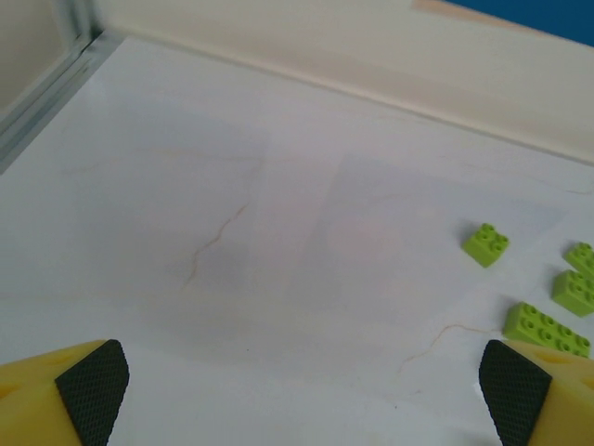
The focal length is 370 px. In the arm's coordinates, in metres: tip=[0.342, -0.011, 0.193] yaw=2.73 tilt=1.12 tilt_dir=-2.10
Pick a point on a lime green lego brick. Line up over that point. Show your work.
Lime green lego brick: pixel (485, 246)
Where the gripper would land: (239, 444)
Offset right in the picture ≈ 0.220 m
Offset up in the picture ≈ 0.166 m
Picture right, in the arm's axes = (cos(yaw), sin(yaw)) = (cos(2.73), sin(2.73)) = (-0.916, 0.400)
Picture up, in the arm's axes = (-sin(yaw), cos(yaw)) = (-0.400, -0.916)
Move = offset right * picture right + offset up * picture up = 0.220 * (-0.916, 0.400) + 0.166 * (-0.400, -0.916) = (-0.268, -0.064) m
Goal = tip + move = (0.342, -0.011) + (-0.268, -0.064) = (0.074, -0.075) m
Length of the move = sqrt((-0.268)^2 + (-0.064)^2) = 0.276 m
Lined up already (within 0.02 m)? 0.276 >= 0.02, so no
